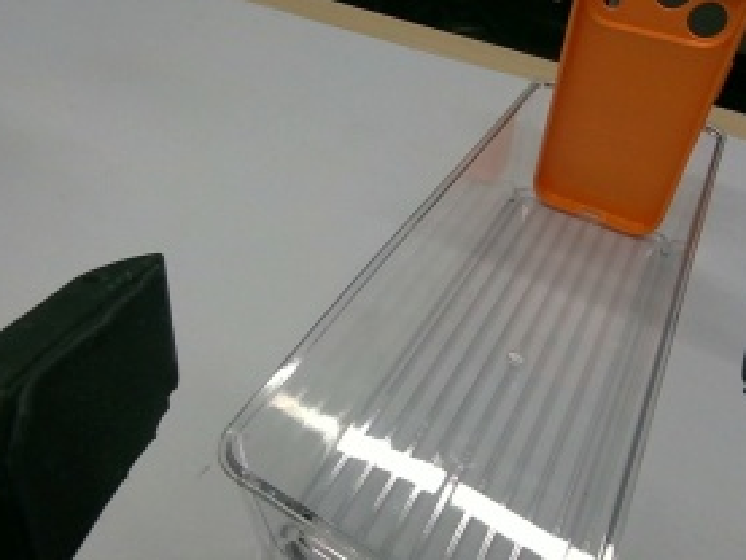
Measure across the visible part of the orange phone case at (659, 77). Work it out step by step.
Actual size ≈ 7.4 cm
Endpoints: (565, 46), (715, 96)
Size in pixels = √((715 − 565)² + (96 − 46)²) = 158 px
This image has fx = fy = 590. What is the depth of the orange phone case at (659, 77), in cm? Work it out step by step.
Depth = focal length × actual size / size in pixels = 590 × 7.4 / 158 = 27.6 cm
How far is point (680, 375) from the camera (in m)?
0.263
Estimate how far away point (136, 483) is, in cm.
21.5
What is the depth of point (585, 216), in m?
0.337
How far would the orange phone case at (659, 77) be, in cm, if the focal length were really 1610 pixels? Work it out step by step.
Depth = focal length × actual size / size in pixels = 1610 × 7.4 / 158 = 75.4 cm
